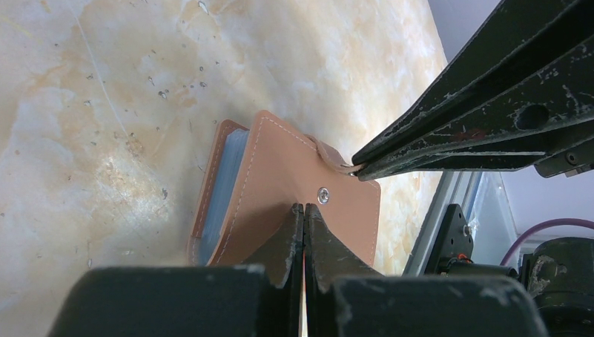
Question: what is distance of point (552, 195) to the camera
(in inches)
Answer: 20.1

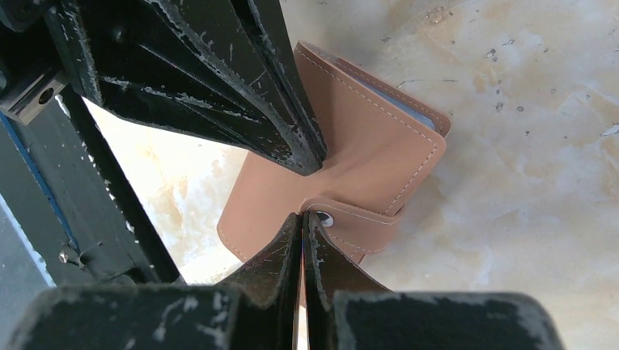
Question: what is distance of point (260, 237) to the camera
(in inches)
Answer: 6.6

